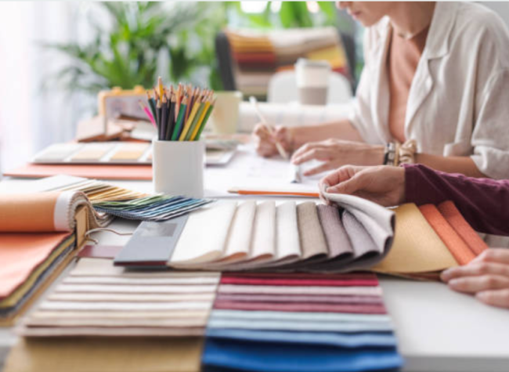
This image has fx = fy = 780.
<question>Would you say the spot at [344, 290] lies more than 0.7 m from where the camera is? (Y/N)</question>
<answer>Y</answer>
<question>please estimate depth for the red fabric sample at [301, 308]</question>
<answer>About 0.877 m</answer>
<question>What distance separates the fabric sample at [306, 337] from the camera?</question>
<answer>About 0.823 m</answer>
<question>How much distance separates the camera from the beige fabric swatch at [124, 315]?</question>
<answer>About 0.851 m</answer>
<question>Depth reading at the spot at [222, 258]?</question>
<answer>About 0.977 m</answer>
